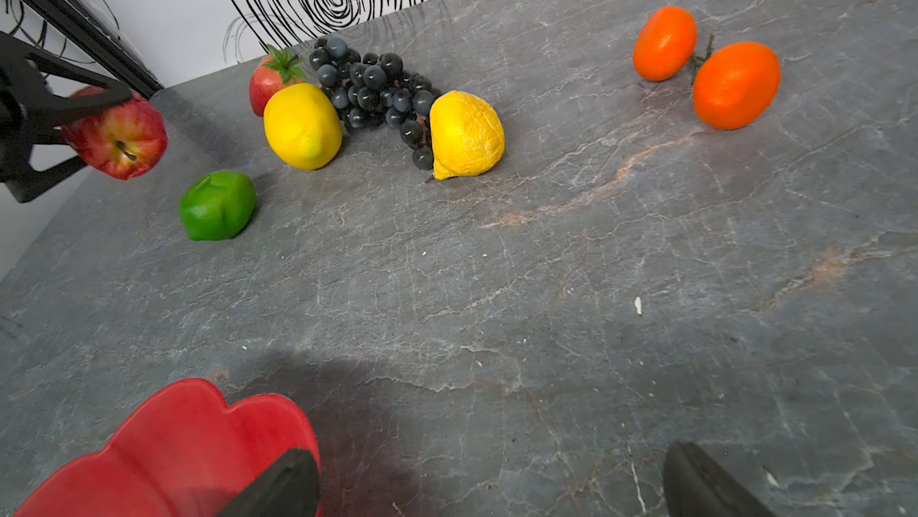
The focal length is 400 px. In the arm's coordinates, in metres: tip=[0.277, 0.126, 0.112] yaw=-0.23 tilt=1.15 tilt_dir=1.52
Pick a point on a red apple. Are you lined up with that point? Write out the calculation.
Red apple: at (117, 139)
Going straight down, the gripper lands at: (574, 505)
Error right in the image ≈ -0.326 m
Error up in the image ≈ 0.247 m
Image right, in the arm's axes = (cos(yaw), sin(yaw)) = (cos(-0.23), sin(-0.23)) = (0.974, -0.228)
Image up, in the arm's axes = (-sin(yaw), cos(yaw)) = (0.228, 0.974)
Move = error right · image right + error up · image up = -0.326 · (0.974, -0.228) + 0.247 · (0.228, 0.974) = (-0.261, 0.315) m
Target = tip + move = (0.277, 0.126) + (-0.261, 0.315) = (0.016, 0.441) m
Distance to move = √((-0.261)² + 0.315²) = 0.409 m
Lined up (within 0.02 m)? 0.409 ≥ 0.02, so no
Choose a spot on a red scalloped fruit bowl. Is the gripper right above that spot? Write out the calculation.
Red scalloped fruit bowl: at (188, 450)
Going straight down, the gripper lands at: (574, 505)
Error right in the image ≈ -0.205 m
Error up in the image ≈ 0.030 m
Image right, in the arm's axes = (cos(yaw), sin(yaw)) = (cos(-0.23), sin(-0.23)) = (0.974, -0.228)
Image up, in the arm's axes = (-sin(yaw), cos(yaw)) = (0.228, 0.974)
Move = error right · image right + error up · image up = -0.205 · (0.974, -0.228) + 0.030 · (0.228, 0.974) = (-0.193, 0.076) m
Target = tip + move = (0.277, 0.126) + (-0.193, 0.076) = (0.084, 0.202) m
Distance to move = √((-0.193)² + 0.076²) = 0.207 m
Lined up (within 0.02 m)? 0.207 ≥ 0.02, so no
